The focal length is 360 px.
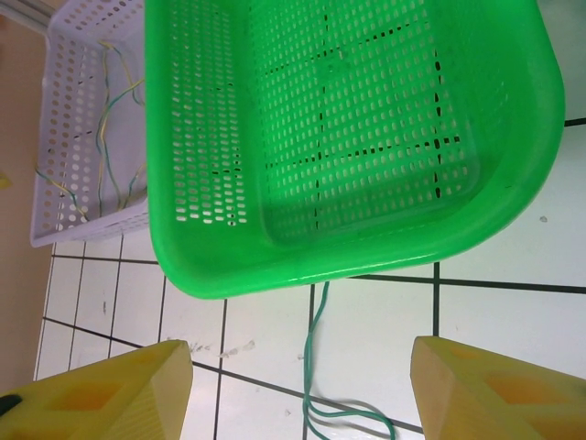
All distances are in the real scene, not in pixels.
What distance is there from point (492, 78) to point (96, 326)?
0.523 m

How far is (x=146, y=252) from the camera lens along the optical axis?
0.444 metres

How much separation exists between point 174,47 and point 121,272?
290 millimetres

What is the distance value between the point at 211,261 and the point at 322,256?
0.362 ft

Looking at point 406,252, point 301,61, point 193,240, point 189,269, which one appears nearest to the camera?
point 406,252

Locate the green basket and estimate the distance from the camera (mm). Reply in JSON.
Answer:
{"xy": [366, 247], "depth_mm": 180}

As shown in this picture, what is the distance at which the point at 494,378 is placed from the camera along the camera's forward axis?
0.228ft

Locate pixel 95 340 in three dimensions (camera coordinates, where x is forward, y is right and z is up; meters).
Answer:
(0.483, -0.266, -0.157)

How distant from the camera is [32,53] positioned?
0.645 m

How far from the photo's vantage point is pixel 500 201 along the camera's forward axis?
14.9 cm

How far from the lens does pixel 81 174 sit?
0.511 meters

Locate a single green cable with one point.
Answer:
[309,352]

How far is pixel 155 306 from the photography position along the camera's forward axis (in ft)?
1.379

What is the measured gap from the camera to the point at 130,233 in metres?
0.467

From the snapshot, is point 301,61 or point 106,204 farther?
point 106,204

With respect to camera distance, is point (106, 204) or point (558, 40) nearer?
point (558, 40)

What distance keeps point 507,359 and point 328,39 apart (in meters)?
0.318

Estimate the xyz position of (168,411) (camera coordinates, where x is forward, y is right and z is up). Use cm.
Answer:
(8.0, -2.8, -4.2)

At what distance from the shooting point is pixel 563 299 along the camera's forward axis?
20.8 centimetres
